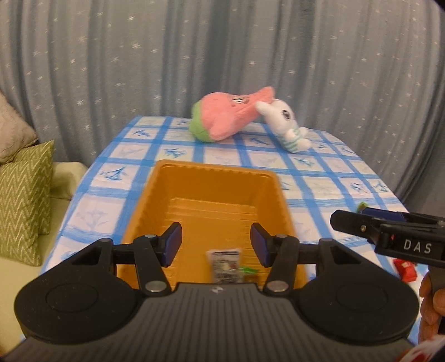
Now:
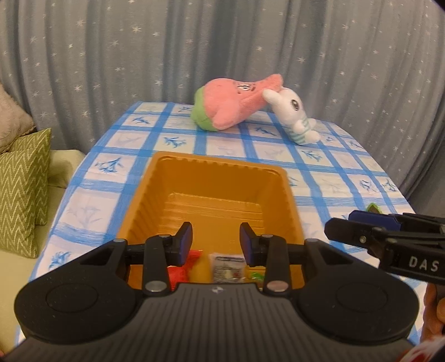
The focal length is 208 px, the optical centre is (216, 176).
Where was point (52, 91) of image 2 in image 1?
[54, 105]
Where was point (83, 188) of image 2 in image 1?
[90, 195]
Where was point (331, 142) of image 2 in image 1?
[323, 149]
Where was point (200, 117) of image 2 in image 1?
[197, 130]
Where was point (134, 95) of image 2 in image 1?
[134, 109]
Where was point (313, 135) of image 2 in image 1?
[304, 143]
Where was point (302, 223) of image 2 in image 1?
[295, 223]
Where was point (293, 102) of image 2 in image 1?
[284, 112]
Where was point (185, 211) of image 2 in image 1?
[185, 213]
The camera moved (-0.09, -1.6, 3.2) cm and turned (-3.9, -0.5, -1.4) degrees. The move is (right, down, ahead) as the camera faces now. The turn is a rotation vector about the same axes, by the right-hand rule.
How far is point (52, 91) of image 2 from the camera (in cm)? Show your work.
In image 1: (54, 105)
Lens distortion: too large to triangulate
Estimated depth ≈ 64.8 cm
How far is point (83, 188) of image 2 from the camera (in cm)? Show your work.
In image 1: (90, 195)
Lens distortion: too large to triangulate
Estimated depth ≈ 32.3 cm
